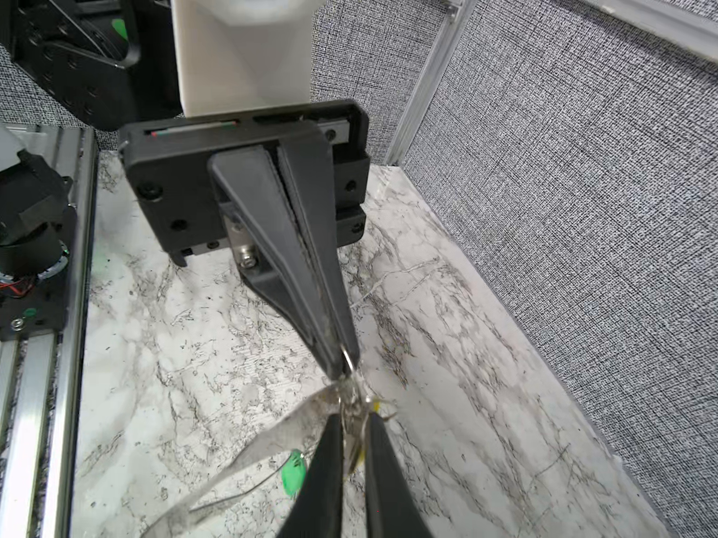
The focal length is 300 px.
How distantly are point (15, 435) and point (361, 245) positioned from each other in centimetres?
51.6

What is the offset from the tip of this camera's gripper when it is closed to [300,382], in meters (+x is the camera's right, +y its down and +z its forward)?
(-0.078, 0.097, 0.319)

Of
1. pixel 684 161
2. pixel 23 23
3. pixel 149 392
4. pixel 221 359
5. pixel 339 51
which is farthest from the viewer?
pixel 339 51

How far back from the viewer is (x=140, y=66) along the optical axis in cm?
16.2

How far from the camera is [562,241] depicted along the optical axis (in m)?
0.59

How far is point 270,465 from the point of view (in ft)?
1.14

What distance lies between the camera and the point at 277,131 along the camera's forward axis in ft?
0.39

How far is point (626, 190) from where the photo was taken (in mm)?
502

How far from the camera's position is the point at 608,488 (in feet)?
1.58

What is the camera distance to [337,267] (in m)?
0.10

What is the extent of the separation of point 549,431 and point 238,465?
478 mm

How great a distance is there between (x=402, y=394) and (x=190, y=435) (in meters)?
0.28

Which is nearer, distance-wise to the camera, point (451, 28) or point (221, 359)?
point (221, 359)

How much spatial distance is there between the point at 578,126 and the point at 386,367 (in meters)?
0.53

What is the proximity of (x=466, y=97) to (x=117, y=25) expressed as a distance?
736 mm

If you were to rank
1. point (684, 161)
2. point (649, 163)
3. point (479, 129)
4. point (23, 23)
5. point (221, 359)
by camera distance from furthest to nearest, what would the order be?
point (479, 129)
point (649, 163)
point (684, 161)
point (221, 359)
point (23, 23)

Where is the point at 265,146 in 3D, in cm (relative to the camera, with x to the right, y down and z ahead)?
(-3.6, -4.4, 11.3)

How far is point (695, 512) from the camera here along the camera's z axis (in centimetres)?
47.8

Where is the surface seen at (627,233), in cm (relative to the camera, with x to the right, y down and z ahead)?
(45.0, -5.7, 50.9)

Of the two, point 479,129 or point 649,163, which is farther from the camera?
point 479,129

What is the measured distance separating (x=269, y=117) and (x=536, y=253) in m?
0.66

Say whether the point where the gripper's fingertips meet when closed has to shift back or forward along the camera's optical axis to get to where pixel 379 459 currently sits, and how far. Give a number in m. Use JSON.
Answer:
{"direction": "back", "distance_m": 0.023}

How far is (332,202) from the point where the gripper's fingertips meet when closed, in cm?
7.2

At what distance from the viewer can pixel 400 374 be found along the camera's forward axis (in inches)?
18.72

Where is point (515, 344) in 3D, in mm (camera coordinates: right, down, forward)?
(308, 138, 605)

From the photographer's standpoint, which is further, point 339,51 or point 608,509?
point 339,51

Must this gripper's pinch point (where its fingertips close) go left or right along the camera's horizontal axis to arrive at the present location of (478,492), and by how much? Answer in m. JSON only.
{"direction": "right", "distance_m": 0.159}
